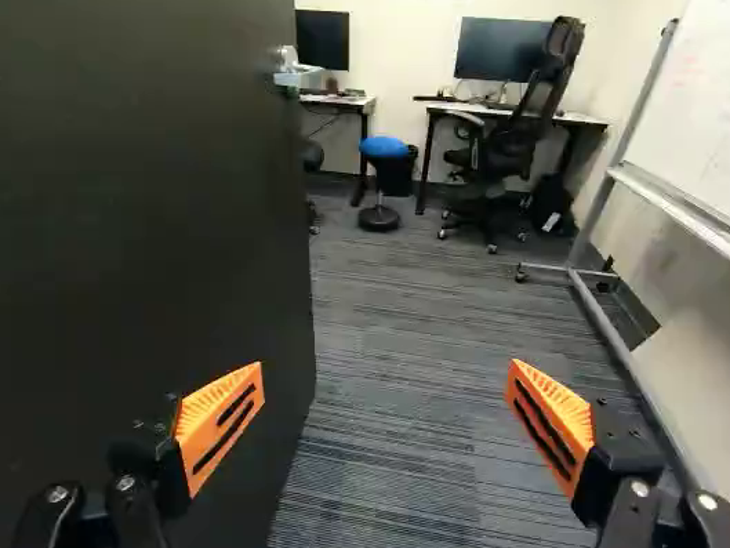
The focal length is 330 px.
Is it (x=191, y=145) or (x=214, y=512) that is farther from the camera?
(x=214, y=512)

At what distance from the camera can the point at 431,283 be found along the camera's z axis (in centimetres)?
190.6

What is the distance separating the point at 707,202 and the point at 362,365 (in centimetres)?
131.3

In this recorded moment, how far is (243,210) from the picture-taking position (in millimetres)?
553

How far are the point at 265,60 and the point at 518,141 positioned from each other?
72.81 inches

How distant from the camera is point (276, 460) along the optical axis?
843 millimetres

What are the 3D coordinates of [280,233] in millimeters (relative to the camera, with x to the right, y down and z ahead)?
(-182, -85, 725)

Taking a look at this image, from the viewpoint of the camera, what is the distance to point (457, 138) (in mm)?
2914

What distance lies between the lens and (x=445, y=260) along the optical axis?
2155 mm

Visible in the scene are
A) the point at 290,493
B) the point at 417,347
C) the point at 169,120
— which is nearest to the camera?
the point at 169,120

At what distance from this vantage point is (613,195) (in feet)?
6.817

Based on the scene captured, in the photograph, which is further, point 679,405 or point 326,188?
point 326,188

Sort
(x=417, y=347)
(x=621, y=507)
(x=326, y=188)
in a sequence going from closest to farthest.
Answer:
(x=621, y=507) → (x=417, y=347) → (x=326, y=188)

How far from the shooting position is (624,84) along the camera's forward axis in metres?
2.170

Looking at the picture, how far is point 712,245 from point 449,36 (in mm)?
2427

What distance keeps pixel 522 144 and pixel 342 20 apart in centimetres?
160.0

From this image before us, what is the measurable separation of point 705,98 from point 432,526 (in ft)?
5.395

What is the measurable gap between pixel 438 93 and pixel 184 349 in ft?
9.640

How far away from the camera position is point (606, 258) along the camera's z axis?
2.022 meters

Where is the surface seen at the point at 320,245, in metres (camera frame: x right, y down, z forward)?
(-0.301, -0.191, 2.258)

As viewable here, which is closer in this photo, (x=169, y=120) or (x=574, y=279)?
(x=169, y=120)

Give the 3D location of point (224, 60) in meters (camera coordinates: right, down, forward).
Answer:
(-0.188, -0.285, 0.466)

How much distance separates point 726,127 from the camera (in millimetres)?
993
